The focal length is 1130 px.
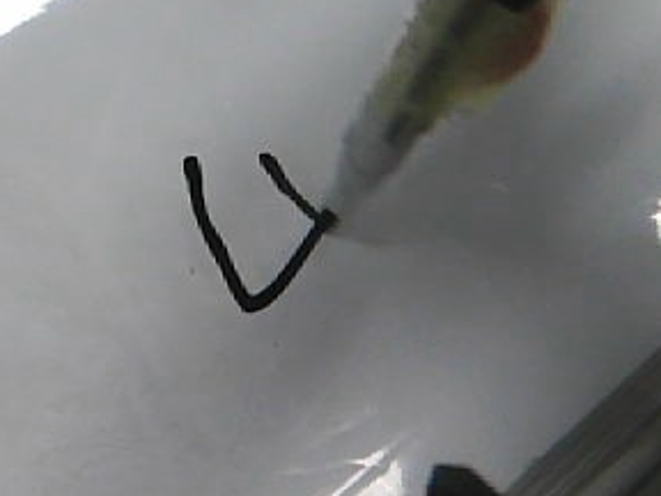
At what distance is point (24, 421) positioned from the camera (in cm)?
24.7

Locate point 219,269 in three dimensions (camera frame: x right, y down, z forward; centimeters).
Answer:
(-2.7, 0.5, 27.3)

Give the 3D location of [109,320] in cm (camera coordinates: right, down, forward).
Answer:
(-5.2, 1.7, 26.0)

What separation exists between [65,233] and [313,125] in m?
0.071

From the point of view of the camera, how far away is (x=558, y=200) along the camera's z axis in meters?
0.309

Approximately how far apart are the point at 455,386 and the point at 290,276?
0.158 ft

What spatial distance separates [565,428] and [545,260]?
43 millimetres

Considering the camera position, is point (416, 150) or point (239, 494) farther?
point (416, 150)

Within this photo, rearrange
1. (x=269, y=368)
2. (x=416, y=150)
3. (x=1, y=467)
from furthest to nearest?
(x=416, y=150), (x=269, y=368), (x=1, y=467)

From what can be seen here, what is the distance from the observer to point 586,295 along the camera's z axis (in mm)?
303

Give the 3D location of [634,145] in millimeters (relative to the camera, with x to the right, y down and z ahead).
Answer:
(81, -28, 322)

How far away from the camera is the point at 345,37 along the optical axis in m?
0.303

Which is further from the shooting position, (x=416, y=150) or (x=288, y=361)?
(x=416, y=150)

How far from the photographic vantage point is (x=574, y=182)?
0.312 m

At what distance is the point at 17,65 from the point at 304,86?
0.243 feet

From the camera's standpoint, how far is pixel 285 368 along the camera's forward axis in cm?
27.1

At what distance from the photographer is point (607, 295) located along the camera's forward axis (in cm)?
30.4

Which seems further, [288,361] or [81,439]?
[288,361]

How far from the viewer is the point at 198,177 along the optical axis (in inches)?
10.95

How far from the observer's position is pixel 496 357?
0.289 metres

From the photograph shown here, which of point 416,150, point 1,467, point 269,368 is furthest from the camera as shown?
point 416,150

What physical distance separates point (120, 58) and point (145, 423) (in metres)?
0.092
